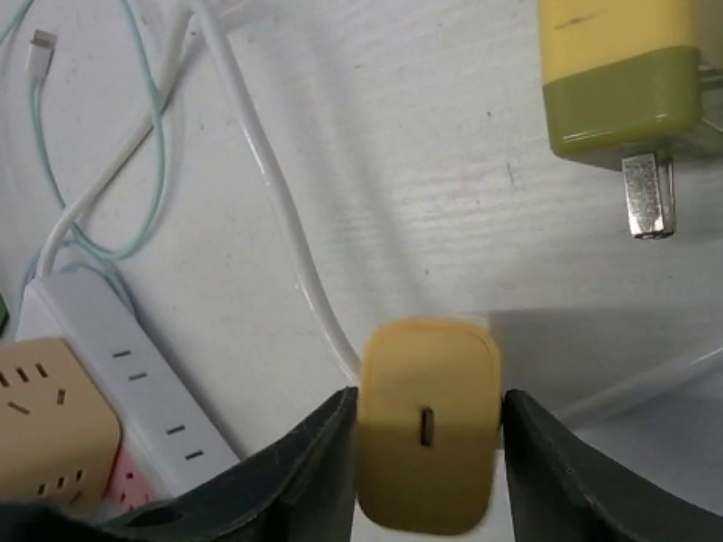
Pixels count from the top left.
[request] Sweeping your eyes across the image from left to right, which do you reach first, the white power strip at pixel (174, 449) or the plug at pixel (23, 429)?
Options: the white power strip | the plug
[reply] the plug
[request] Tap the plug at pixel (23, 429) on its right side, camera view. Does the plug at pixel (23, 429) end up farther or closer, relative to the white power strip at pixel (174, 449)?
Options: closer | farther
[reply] farther
